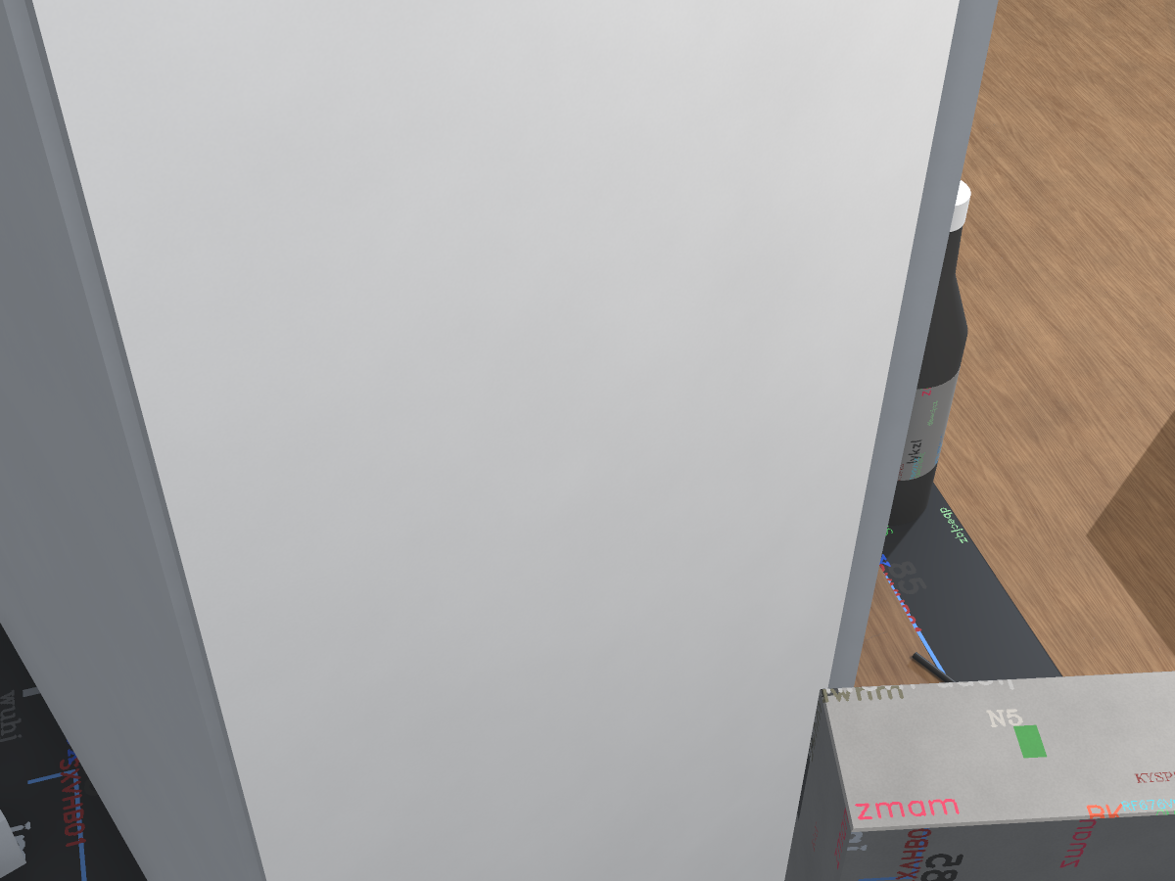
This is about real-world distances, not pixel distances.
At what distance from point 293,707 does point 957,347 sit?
555 mm

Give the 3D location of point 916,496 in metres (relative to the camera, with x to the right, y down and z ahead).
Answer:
(0.204, 0.035, 0.944)

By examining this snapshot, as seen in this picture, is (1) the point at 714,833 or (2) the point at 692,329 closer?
(2) the point at 692,329

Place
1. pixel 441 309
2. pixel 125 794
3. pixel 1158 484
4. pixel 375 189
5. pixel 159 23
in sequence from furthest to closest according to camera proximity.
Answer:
pixel 1158 484, pixel 125 794, pixel 441 309, pixel 375 189, pixel 159 23

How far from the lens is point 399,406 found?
1.198 ft

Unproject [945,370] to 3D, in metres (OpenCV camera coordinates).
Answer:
(0.204, -0.040, 0.872)

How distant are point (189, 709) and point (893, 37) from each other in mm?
258

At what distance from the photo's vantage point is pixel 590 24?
331mm

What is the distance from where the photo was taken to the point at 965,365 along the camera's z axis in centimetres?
199.5

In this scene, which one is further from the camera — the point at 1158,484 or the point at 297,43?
the point at 1158,484

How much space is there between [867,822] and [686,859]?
0.540ft

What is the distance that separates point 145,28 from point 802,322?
9.08 inches

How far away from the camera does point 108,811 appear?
31.65 inches

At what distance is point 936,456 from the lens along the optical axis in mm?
931

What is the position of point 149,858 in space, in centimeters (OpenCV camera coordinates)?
(-20.4, 19.5, 71.3)

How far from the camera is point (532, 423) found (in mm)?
399

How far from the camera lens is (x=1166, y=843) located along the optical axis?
493 millimetres

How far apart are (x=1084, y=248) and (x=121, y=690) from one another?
1.905 metres

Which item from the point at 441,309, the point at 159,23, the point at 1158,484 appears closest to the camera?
the point at 159,23

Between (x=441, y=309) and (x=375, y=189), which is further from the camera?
(x=441, y=309)

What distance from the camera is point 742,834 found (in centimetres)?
64.6

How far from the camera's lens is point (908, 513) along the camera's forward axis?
0.951 meters

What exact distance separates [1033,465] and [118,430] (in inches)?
65.49
